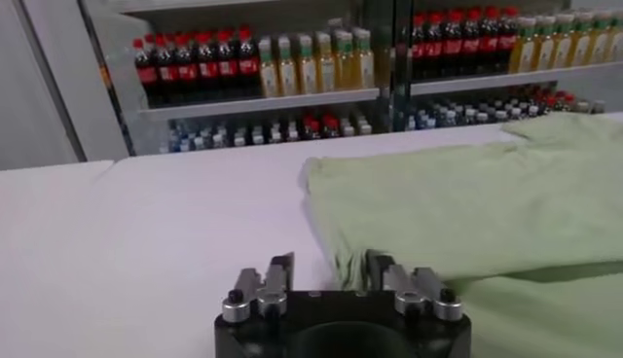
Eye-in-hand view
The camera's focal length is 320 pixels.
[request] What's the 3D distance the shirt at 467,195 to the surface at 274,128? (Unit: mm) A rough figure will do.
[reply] 1051 mm
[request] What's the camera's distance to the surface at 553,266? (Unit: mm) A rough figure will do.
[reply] 262 mm
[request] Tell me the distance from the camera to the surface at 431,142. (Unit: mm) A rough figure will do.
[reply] 501 mm
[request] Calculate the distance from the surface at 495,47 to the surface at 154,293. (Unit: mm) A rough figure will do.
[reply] 1390 mm
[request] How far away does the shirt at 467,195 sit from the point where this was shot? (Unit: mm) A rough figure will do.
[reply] 364 mm
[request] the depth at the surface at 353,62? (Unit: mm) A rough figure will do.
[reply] 1194 mm
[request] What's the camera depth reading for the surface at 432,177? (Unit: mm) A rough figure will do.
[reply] 400 mm
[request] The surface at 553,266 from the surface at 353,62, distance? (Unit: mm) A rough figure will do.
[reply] 1068 mm
